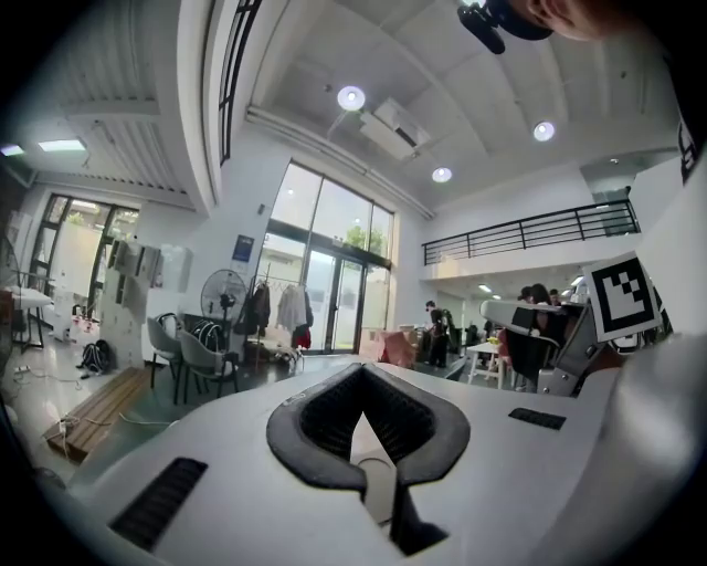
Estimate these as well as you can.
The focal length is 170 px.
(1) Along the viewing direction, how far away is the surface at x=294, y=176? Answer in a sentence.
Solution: The distance from the camera to the surface at x=294, y=176 is 3.420 m.
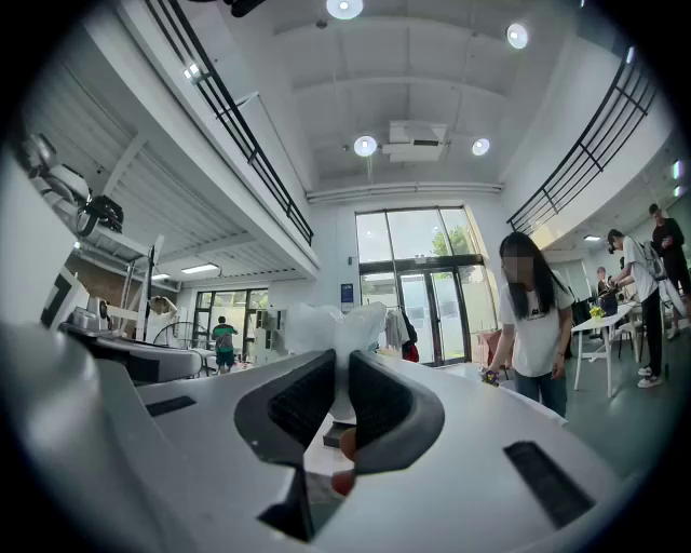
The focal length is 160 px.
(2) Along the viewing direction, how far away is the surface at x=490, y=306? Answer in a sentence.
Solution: The distance from the camera to the surface at x=490, y=306 is 3.507 m.
